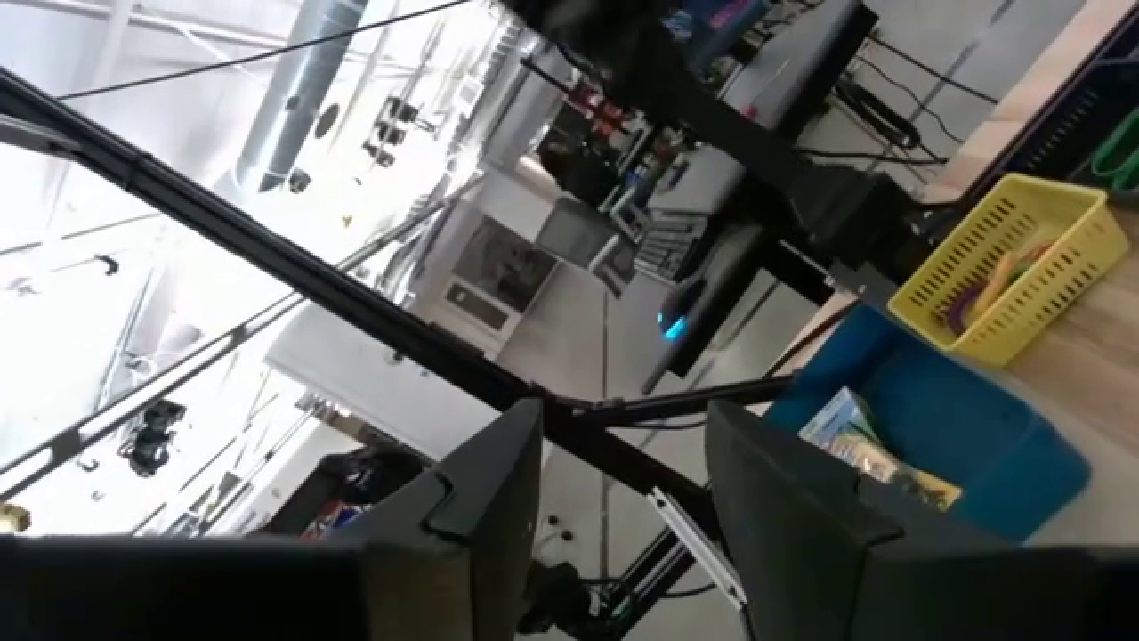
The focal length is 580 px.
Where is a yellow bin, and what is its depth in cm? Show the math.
Location: (1034, 212)
Endpoints: (965, 218), (1059, 313)
Apparent size = √((1059 − 965)² + (313 − 218)²) = 134 px
Actual size ≈ 12.0 cm
Depth = focal length × actual size / apparent size = 580 × 12.0 / 134 = 51.9 cm
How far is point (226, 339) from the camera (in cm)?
359.3
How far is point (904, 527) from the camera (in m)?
0.059
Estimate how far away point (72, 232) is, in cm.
287.4
